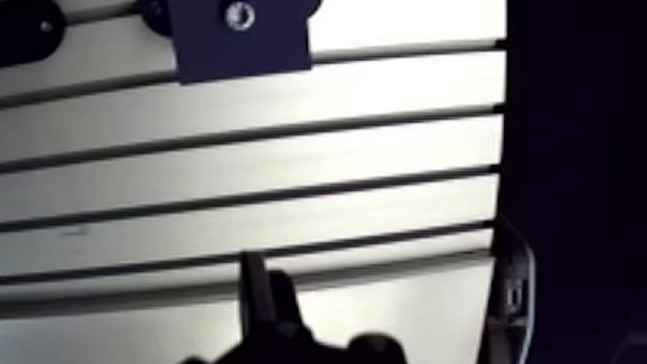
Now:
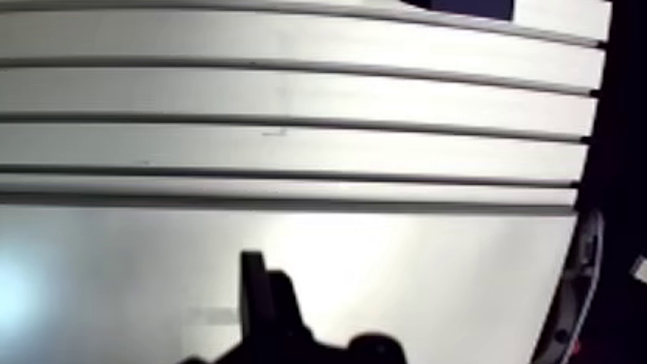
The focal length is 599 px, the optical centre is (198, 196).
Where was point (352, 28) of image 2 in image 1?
[130, 101]
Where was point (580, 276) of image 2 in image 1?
[510, 327]
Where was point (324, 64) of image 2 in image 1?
[111, 147]
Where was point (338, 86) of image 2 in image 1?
[131, 170]
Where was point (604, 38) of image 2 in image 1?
[501, 34]
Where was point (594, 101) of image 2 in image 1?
[499, 119]
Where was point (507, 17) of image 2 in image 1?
[303, 66]
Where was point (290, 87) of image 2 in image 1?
[75, 181]
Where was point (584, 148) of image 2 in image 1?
[493, 179]
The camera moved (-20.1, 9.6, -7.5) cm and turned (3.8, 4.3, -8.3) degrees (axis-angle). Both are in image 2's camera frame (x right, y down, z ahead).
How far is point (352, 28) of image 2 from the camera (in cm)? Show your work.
Same point in image 1: (130, 101)
Lens distortion: too large to triangulate
Depth by eye ≈ 48.4 cm
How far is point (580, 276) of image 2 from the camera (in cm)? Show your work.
Same point in image 1: (510, 327)
Lens distortion: too large to triangulate
Depth by eye ≈ 55.8 cm
